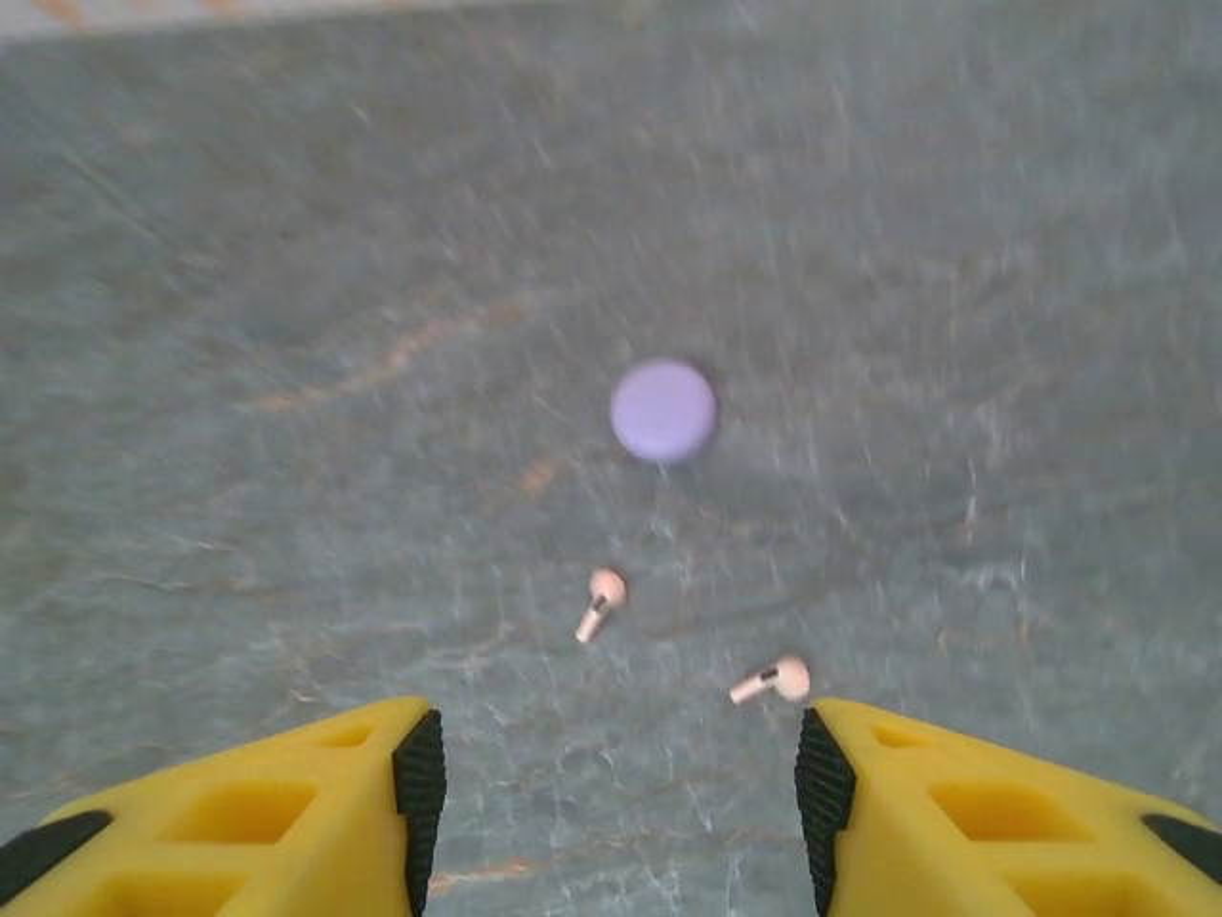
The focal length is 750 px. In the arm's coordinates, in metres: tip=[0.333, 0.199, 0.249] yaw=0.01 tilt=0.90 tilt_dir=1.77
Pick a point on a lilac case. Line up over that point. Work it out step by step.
Lilac case: at (663, 411)
Going straight down, the gripper lands at: (752, 769)
Error right in the picture: about -0.027 m
Error up in the picture: about 0.150 m
Picture right, in the arm's axes = (cos(yaw), sin(yaw)) = (cos(0.01), sin(0.01)) = (1.000, 0.010)
Picture up, in the arm's axes = (-sin(yaw), cos(yaw)) = (-0.010, 1.000)
Move = error right * picture right + error up * picture up = -0.027 * (1.000, 0.010) + 0.150 * (-0.010, 1.000) = (-0.029, 0.150) m
Target = tip + move = (0.333, 0.199) + (-0.029, 0.150) = (0.304, 0.349) m
Distance to move = sqrt((-0.029)^2 + 0.150^2) = 0.153 m
Lined up already (within 0.02 m)? 0.153 >= 0.02, so no
